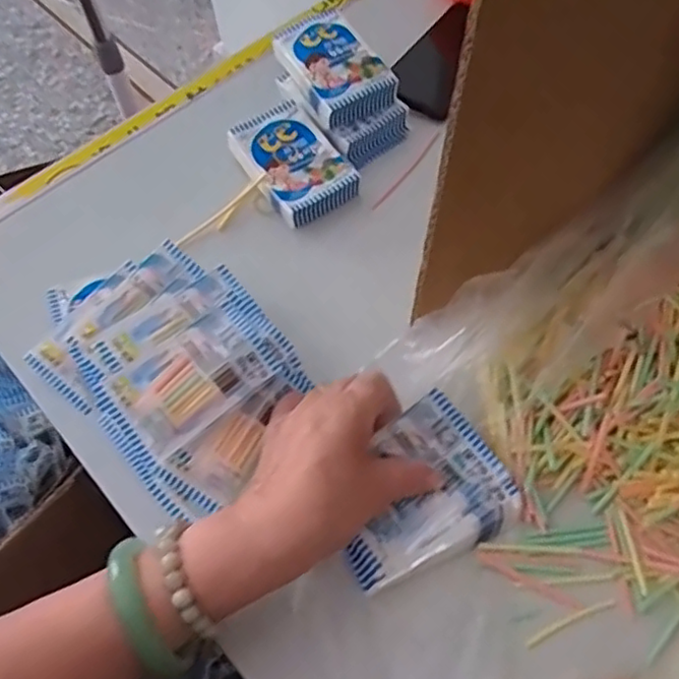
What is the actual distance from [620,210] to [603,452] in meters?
0.15

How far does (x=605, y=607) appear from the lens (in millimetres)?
406

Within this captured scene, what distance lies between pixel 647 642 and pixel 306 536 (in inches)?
8.34

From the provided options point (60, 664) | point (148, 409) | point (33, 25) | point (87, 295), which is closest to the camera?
point (60, 664)

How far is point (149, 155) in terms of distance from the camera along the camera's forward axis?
2.047 ft

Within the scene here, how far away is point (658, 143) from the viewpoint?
1.330 ft

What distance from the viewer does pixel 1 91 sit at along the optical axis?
1.60 meters

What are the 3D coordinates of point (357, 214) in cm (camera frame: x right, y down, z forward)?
(1.5, -10.6, 56.3)

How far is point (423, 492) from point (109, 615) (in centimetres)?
18.9

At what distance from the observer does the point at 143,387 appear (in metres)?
0.43

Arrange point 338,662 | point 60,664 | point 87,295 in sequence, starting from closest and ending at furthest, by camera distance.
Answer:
1. point 60,664
2. point 338,662
3. point 87,295

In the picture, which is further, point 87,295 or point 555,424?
point 87,295

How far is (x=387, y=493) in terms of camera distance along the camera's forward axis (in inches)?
15.47

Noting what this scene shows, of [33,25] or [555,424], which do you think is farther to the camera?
[33,25]

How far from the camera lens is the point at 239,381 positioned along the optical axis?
43.8 centimetres

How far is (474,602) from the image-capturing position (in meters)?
0.41

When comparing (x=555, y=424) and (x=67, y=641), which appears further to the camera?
(x=555, y=424)

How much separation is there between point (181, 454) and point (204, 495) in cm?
3.1

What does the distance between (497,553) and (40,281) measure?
1.372ft

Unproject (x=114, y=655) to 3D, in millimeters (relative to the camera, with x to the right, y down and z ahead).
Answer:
(-119, 166, 363)

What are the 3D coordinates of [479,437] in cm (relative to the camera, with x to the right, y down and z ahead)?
(9.1, 6.4, 43.9)

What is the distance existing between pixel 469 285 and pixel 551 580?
0.19m

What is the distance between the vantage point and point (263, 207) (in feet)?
1.85
